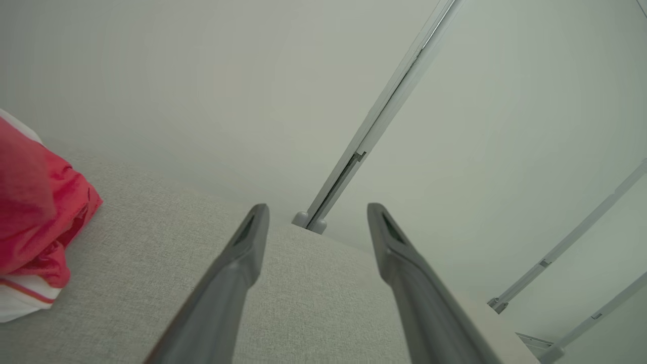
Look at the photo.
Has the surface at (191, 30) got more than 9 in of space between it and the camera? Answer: Yes.
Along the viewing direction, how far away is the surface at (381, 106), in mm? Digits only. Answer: 684
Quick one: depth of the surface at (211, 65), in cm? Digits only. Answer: 57.8
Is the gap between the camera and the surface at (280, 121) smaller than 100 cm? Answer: Yes.
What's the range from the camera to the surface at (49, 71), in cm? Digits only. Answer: 52.9
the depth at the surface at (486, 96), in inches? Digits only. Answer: 27.5
